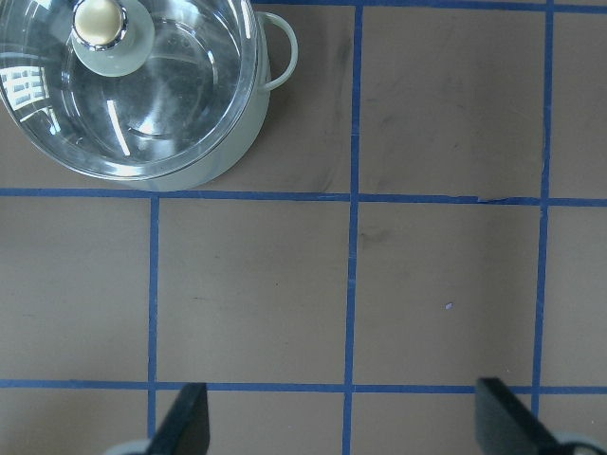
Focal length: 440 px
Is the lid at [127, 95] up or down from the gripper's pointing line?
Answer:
For pointing at the lid at [127, 95], the required vertical shift in the gripper frame is up.
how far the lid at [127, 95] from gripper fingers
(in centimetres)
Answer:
The fingertips are 42.0 centimetres from the lid at [127, 95].
